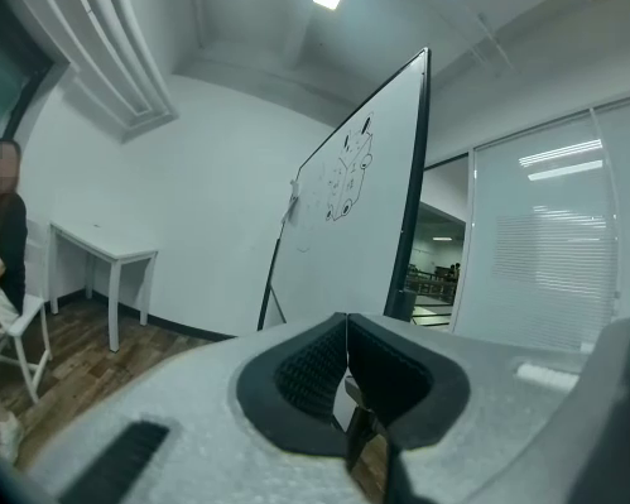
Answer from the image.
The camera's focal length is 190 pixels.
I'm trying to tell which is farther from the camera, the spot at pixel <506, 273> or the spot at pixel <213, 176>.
the spot at pixel <213, 176>
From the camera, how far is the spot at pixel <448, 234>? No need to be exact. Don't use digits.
eight feet
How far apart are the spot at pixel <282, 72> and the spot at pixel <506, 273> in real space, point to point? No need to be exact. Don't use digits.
ten feet
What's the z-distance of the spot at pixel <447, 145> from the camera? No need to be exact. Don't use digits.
five feet
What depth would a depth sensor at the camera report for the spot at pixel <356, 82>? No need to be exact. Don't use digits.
six feet
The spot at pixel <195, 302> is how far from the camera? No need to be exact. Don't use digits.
six feet
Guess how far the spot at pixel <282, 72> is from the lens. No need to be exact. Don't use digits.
six feet
